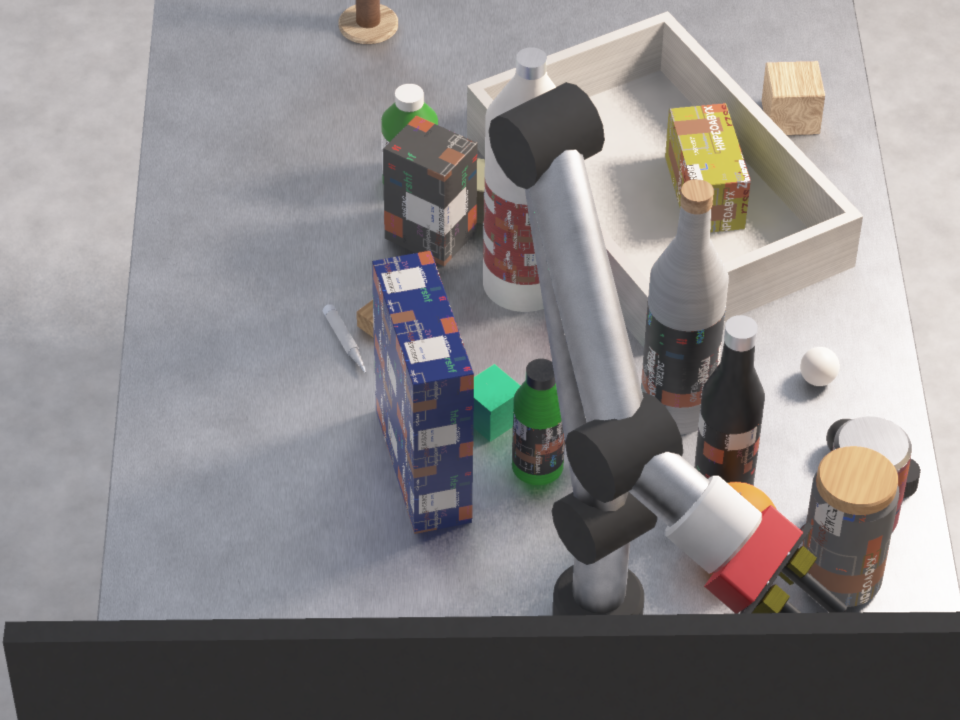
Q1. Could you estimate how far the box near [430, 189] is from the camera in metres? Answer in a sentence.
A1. The camera is 2.82 metres from the box near [430, 189].

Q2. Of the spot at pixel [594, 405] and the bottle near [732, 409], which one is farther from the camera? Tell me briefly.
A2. The bottle near [732, 409], I'd say.

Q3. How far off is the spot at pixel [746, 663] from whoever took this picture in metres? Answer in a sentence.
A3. The camera is 2.09 metres from the spot at pixel [746, 663].

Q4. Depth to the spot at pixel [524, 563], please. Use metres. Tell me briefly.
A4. Roughly 2.62 metres.

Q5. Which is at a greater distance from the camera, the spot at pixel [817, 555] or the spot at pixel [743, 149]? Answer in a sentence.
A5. The spot at pixel [743, 149] is farther.

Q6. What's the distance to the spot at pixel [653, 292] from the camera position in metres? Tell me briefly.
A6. Around 2.62 metres.

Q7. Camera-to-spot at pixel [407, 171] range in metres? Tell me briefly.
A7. Maybe 2.82 metres.

